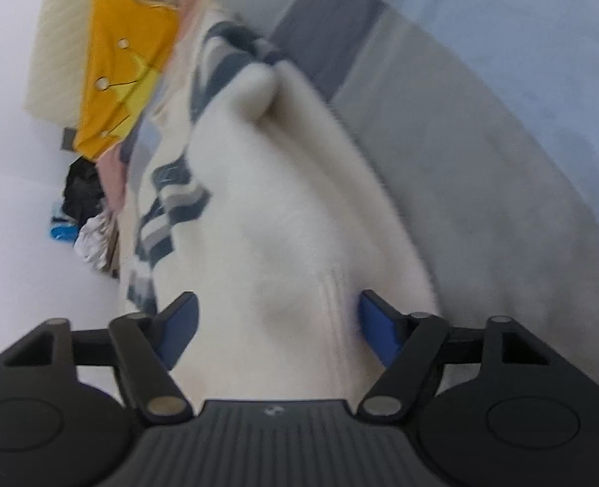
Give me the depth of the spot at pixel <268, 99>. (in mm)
274 mm
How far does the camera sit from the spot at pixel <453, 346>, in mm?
86 mm
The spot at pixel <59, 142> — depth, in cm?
133.5 cm
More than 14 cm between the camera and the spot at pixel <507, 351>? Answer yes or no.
no
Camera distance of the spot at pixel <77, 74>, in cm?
102.0 cm
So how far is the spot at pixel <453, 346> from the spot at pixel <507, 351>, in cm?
1.5 cm
